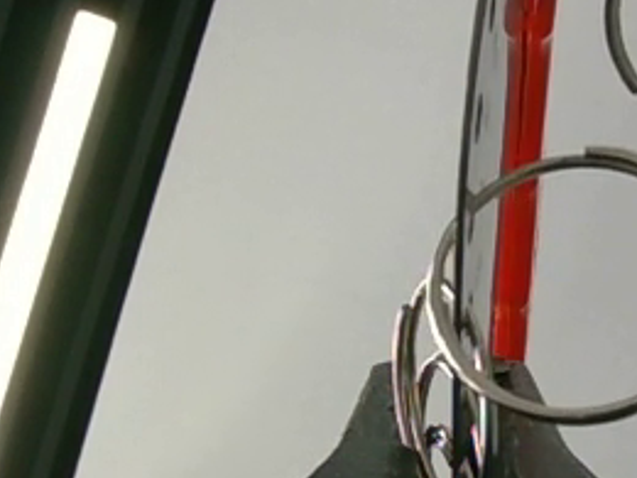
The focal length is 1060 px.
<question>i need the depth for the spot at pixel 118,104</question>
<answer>Approximately 96.3in</answer>
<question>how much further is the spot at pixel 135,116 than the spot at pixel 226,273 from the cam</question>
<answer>Approximately 65.1in</answer>
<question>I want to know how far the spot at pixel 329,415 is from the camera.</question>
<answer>Approximately 30.6in</answer>
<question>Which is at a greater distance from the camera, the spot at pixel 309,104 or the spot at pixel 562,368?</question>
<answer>The spot at pixel 309,104</answer>
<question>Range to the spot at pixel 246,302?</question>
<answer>Approximately 32.5in</answer>
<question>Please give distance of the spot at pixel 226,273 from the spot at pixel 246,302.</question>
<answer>Approximately 1.2in</answer>
